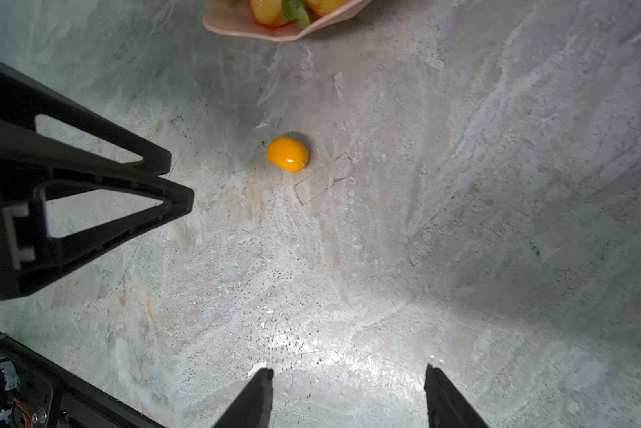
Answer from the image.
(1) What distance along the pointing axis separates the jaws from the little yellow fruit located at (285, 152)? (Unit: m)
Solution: 0.155 meters.
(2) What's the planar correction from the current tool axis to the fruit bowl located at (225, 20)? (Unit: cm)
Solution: 8.8 centimeters left / 13.1 centimeters up.
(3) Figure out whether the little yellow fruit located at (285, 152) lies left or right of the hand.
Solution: Left.
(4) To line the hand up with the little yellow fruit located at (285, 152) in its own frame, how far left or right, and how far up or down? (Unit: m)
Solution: 0.048 meters left / 0.047 meters up.
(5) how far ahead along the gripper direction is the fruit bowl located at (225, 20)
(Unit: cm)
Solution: 17.4 centimeters.
